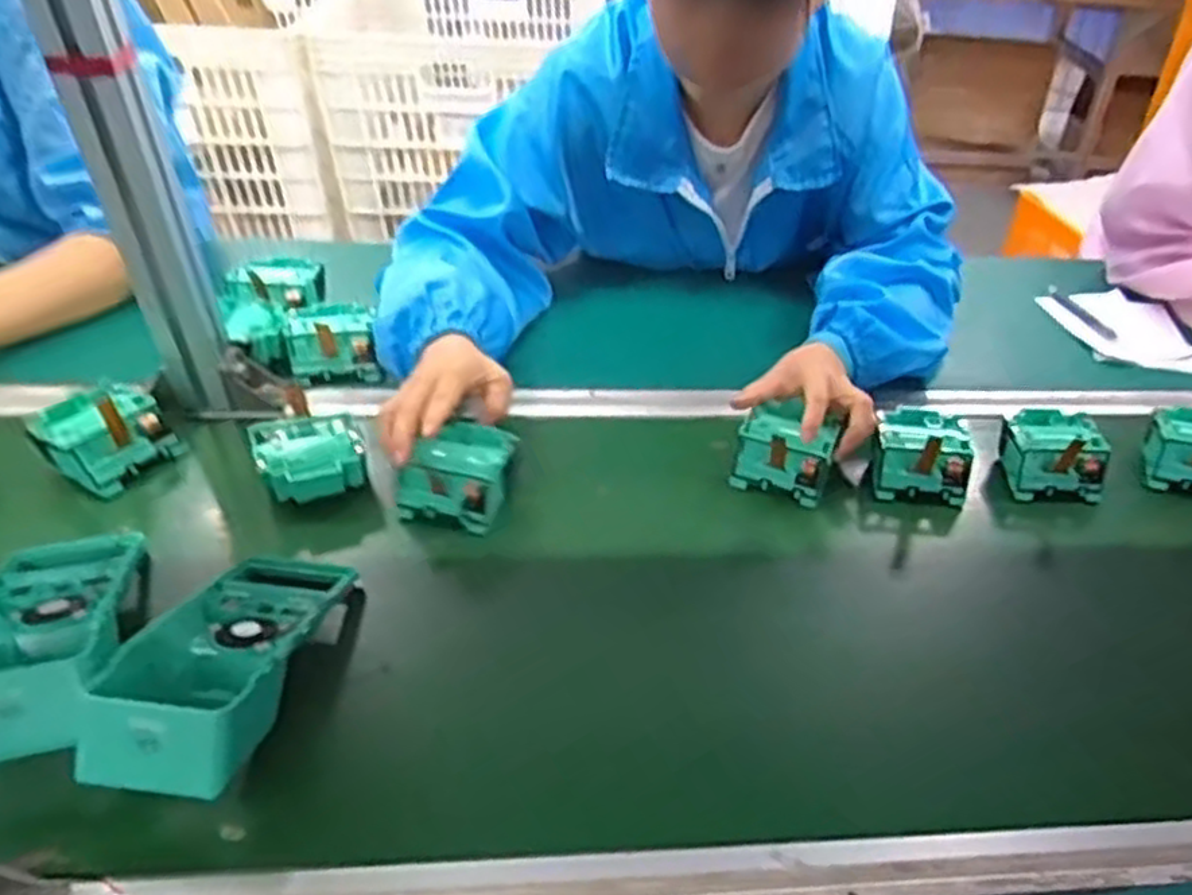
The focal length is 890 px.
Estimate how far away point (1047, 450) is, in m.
0.713
